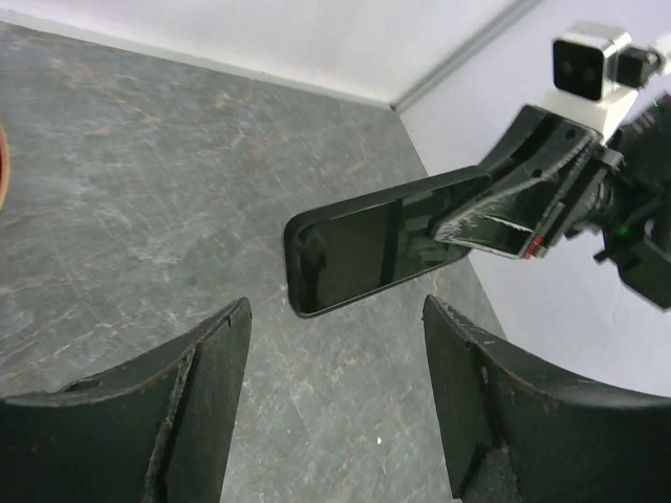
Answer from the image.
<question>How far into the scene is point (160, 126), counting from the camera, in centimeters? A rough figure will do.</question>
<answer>48cm</answer>
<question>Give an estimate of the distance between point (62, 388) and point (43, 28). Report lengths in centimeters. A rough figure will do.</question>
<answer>37cm</answer>
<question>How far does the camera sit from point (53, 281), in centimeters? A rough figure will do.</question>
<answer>34cm</answer>
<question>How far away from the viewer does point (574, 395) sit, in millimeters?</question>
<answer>60mm</answer>
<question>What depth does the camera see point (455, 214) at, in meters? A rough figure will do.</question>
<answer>0.27m</answer>
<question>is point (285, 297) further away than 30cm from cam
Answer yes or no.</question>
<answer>Yes</answer>
